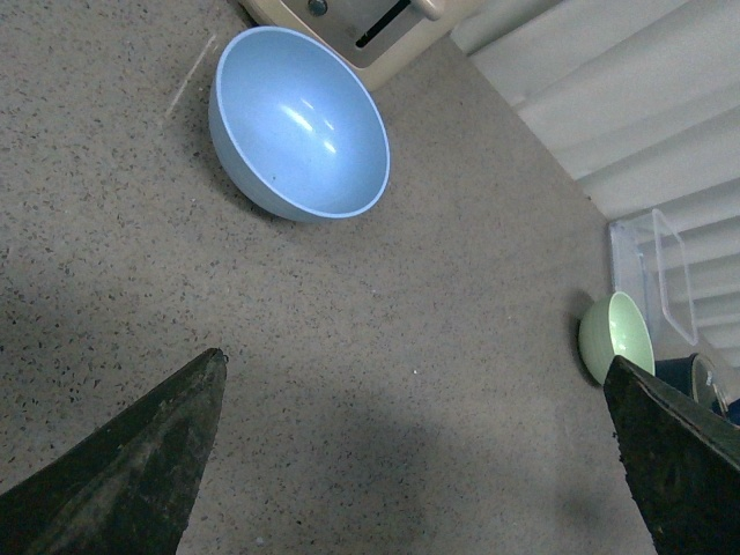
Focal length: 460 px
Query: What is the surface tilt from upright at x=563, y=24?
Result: 2°.
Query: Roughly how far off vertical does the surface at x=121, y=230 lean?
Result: 90°.
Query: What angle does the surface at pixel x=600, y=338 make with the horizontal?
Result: 78°.
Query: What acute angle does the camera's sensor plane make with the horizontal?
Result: 45°.
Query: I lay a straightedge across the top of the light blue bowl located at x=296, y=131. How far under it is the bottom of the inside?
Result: 5.3 centimeters.
